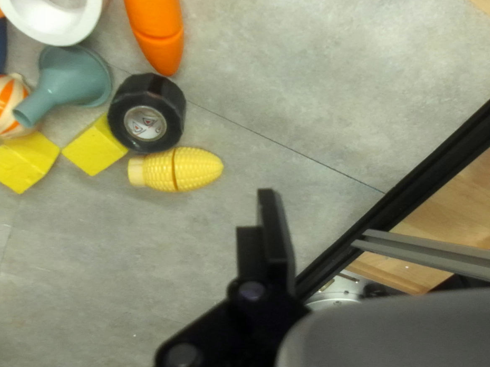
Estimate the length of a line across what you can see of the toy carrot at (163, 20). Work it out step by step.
Physical size ≈ 3.3 cm
Edge pixels: (131, 27), (182, 16)
Apparent size = √((182 - 131)² + (27 - 16)²) = 52 px
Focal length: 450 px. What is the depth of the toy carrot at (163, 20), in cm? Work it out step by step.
Distance from the camera = focal length × physical size / apparent size = 450 × 3.3 / 52 = 28.6 cm
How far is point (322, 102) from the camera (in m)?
0.35
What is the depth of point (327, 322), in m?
0.08
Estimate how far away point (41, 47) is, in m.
0.33
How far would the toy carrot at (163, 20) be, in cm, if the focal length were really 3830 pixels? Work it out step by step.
Distance from the camera = focal length × physical size / apparent size = 3830 × 3.3 / 52 = 243.1 cm
